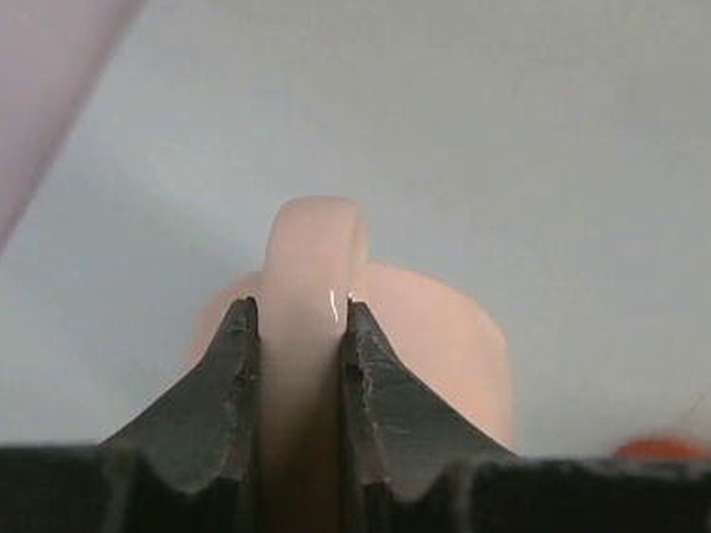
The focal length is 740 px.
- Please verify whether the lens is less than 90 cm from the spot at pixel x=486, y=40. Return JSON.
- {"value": true}
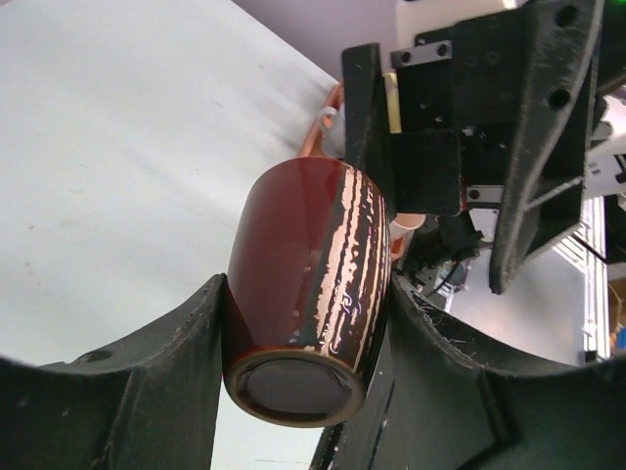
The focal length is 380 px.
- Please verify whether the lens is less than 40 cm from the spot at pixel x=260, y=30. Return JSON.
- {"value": false}
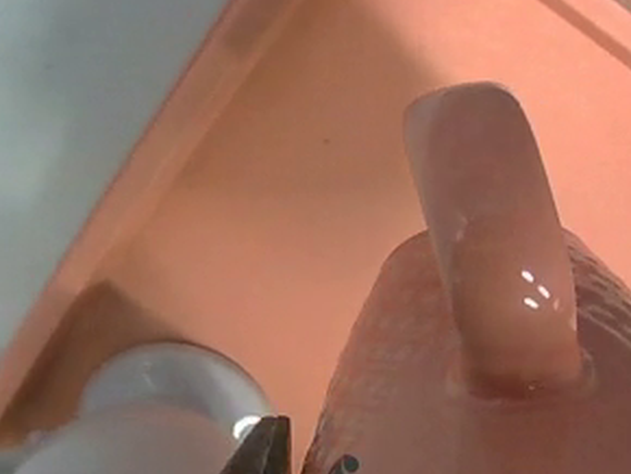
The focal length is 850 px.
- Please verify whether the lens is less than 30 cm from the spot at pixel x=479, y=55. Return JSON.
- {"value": true}
